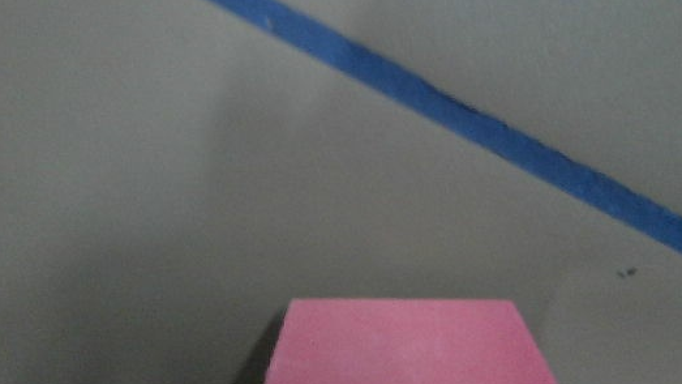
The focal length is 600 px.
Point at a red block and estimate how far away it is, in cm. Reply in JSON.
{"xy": [360, 365], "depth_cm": 13.1}
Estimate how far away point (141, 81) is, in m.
0.181
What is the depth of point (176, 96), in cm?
18.1
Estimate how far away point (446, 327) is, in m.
0.145
